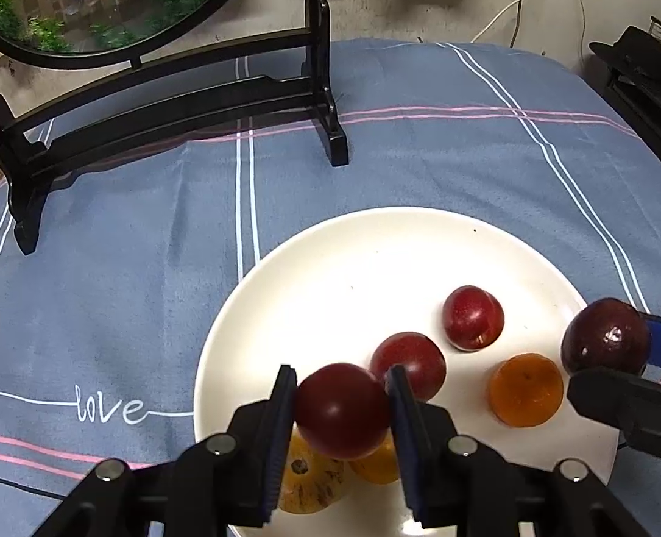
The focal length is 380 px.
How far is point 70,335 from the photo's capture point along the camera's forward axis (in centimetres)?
23.7

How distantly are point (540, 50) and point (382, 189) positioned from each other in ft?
3.509

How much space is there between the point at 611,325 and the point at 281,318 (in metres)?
0.186

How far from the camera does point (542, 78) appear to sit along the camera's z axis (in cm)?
42.7

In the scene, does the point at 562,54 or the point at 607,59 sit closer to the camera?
the point at 607,59

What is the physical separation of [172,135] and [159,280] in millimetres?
166

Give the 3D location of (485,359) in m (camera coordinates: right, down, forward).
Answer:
(0.100, 0.058, 0.221)

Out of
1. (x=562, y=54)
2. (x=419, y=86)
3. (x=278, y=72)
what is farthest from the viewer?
(x=562, y=54)

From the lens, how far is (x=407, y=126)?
0.361 m

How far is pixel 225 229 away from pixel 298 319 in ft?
0.357

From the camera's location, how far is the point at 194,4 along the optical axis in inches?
9.66

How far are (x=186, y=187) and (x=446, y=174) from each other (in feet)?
0.784

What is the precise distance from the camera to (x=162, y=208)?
1.008ft

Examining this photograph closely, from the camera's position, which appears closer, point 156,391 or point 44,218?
point 156,391

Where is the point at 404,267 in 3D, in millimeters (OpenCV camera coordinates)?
(51, -1, 256)

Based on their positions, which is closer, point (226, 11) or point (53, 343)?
point (53, 343)

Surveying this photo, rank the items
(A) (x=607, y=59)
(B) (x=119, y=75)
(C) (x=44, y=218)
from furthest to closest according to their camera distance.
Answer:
(A) (x=607, y=59) → (C) (x=44, y=218) → (B) (x=119, y=75)

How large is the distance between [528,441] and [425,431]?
159 mm

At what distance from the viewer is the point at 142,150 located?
14.27 inches

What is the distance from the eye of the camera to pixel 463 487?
66 mm

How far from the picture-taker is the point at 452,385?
214 millimetres

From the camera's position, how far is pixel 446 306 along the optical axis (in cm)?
21.5

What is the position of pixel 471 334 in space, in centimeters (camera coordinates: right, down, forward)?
(8.2, 3.8, 20.5)
